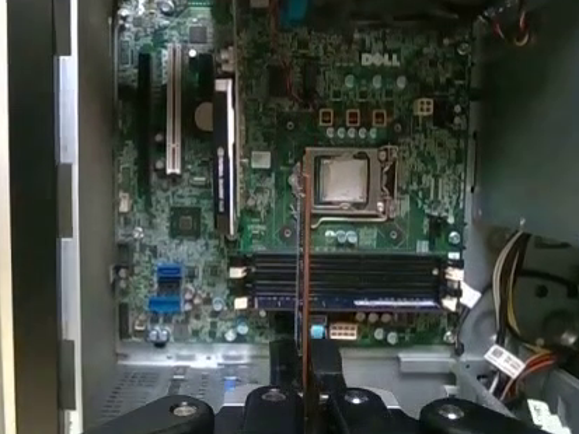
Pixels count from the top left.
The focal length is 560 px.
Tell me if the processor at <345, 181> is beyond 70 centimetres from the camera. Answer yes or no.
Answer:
no
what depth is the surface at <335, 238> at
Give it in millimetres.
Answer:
395 millimetres
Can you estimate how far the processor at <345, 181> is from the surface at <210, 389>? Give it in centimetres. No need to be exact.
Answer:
17 centimetres
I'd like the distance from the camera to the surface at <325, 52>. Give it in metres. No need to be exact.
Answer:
0.38 metres
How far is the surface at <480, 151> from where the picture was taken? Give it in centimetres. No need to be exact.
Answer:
40 centimetres
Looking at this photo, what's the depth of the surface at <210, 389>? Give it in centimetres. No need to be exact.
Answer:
36 centimetres
